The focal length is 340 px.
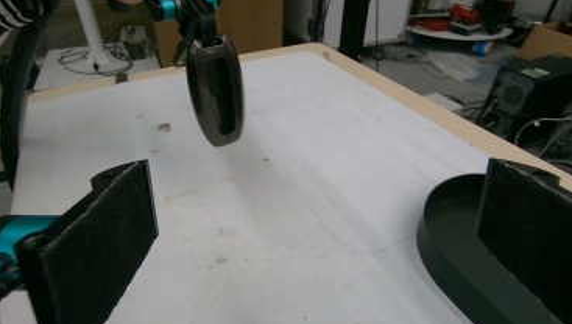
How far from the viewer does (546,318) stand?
0.251m

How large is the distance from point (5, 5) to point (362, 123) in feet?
1.302

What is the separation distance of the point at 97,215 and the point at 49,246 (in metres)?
0.013

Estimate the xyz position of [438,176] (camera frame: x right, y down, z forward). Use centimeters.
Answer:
(17.0, 1.6, 38.1)

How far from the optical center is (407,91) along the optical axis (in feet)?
1.971

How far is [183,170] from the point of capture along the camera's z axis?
38.1 cm

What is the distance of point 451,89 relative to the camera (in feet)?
7.234

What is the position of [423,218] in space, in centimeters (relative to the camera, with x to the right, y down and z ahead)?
(11.6, 4.8, 29.1)

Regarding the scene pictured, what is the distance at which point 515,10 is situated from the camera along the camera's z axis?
2.961 metres

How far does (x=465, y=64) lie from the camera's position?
2.543m

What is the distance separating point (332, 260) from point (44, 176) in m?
0.327

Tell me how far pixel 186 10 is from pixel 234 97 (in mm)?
67

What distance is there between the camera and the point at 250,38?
1992 mm

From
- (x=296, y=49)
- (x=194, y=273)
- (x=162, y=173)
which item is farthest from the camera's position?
(x=296, y=49)

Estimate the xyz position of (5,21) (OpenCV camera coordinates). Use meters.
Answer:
(-0.232, -0.117, 0.271)

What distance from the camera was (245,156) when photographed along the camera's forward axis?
0.405 m

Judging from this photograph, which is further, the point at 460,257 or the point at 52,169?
the point at 52,169

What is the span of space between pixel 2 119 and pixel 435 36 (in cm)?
290.4

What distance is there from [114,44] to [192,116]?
2429 millimetres

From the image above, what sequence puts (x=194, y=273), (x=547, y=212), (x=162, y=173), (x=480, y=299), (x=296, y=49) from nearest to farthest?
1. (x=547, y=212)
2. (x=480, y=299)
3. (x=194, y=273)
4. (x=162, y=173)
5. (x=296, y=49)

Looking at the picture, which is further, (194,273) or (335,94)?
(335,94)

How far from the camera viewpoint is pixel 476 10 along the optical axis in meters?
2.790

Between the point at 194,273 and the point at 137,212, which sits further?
the point at 194,273
